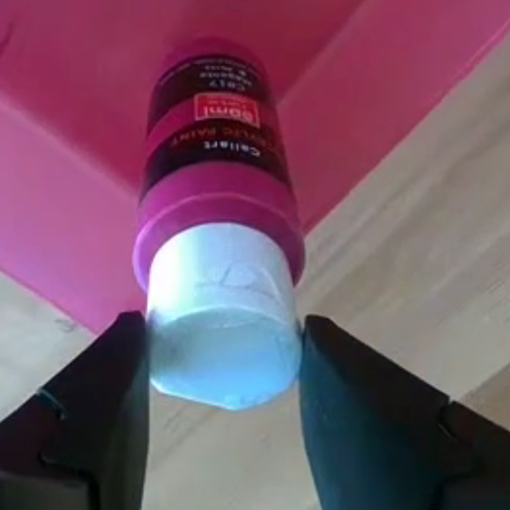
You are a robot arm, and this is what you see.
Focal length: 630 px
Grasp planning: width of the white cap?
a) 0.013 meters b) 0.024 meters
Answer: b)
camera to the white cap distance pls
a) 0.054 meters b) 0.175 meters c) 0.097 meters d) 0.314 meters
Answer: c)
